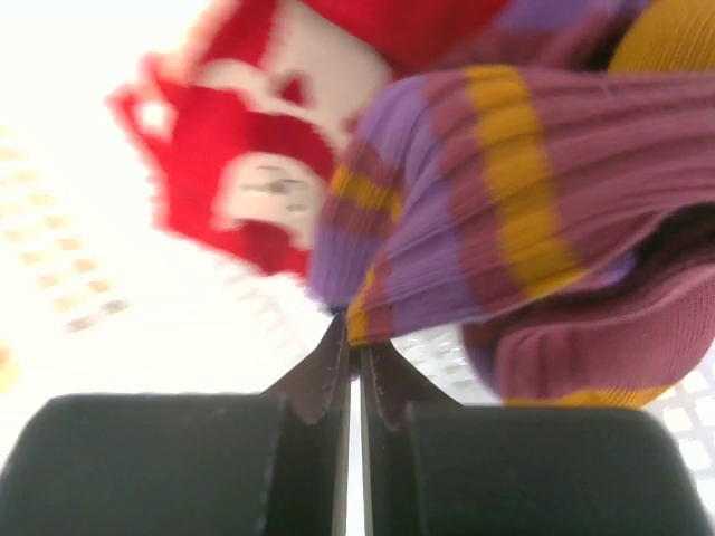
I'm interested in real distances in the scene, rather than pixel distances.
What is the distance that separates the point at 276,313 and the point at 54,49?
0.522 feet

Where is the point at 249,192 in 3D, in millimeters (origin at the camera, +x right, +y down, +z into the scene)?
(-42, -28, 165)

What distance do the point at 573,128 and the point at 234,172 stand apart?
0.377 feet

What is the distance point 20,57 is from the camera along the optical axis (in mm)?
188

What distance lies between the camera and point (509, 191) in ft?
0.329

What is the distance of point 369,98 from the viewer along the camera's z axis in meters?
0.143

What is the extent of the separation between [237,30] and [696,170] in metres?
0.131

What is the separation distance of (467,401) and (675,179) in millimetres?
151

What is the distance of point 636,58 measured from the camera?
0.351 ft

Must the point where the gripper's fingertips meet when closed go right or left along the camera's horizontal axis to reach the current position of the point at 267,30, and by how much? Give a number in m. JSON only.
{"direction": "left", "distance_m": 0.028}

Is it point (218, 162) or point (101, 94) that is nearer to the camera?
point (218, 162)

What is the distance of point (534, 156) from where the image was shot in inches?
3.85

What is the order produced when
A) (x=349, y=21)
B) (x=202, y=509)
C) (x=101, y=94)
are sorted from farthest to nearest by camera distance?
1. (x=101, y=94)
2. (x=349, y=21)
3. (x=202, y=509)

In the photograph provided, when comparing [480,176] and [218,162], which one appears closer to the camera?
[480,176]

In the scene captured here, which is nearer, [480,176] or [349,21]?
[480,176]

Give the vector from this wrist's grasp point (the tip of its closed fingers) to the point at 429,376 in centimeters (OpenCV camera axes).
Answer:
(3.7, 3.9, 7.3)

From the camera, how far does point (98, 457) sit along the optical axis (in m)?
0.031

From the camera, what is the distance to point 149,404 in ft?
0.113

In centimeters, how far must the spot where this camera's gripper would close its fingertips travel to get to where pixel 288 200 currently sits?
5.0

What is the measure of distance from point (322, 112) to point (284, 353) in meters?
0.132

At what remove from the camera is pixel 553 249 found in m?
0.100

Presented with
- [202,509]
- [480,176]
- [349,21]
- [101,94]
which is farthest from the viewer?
[101,94]

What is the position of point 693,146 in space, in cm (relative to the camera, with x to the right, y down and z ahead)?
(7.0, -2.5, 9.2)

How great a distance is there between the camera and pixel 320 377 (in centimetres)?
8.8

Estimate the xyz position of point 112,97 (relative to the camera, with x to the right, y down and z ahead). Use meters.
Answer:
(-0.120, -0.081, 0.211)

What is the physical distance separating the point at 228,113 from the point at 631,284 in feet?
0.455

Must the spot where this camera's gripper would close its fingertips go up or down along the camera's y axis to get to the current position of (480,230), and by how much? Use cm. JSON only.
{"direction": "up", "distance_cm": 2.6}
